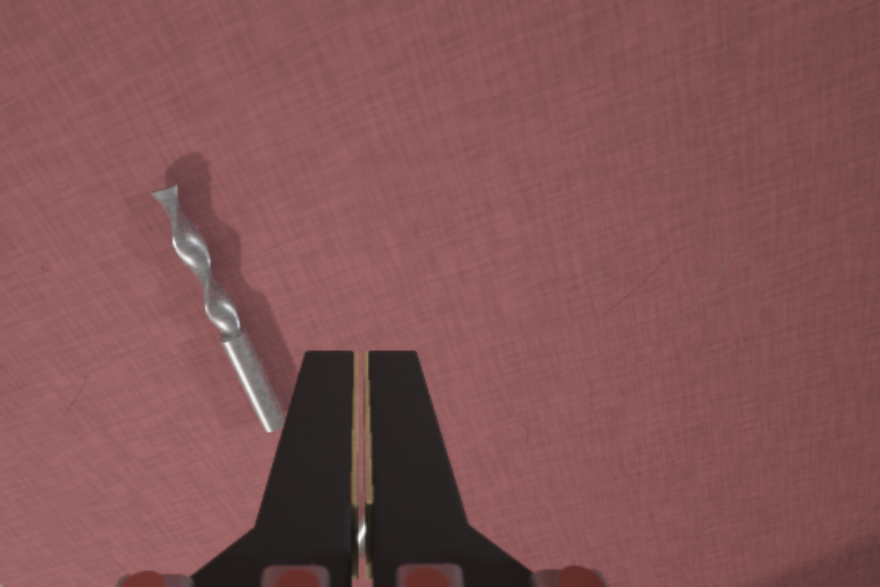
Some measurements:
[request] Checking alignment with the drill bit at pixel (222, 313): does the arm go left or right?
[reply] Left
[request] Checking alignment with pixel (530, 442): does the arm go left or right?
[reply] Right
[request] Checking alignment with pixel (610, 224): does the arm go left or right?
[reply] Right
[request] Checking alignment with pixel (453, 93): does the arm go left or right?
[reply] Right
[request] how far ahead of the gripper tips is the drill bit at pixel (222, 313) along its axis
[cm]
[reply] 5.3 centimetres
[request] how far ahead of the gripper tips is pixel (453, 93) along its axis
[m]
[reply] 0.055 metres
